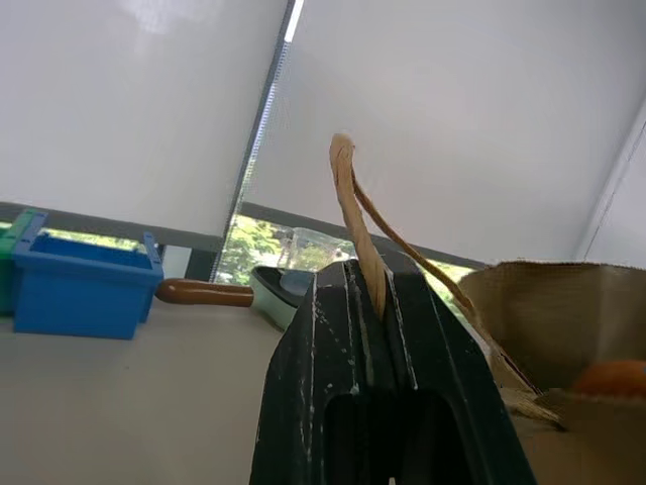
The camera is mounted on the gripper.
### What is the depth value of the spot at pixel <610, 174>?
140.3 centimeters

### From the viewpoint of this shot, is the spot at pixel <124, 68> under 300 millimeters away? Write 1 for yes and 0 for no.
0

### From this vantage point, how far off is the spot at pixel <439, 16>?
88.2 centimeters

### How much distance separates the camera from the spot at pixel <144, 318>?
42.6 centimeters

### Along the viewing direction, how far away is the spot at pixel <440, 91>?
94.7 centimeters

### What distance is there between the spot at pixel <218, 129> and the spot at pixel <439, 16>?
56.4 centimeters

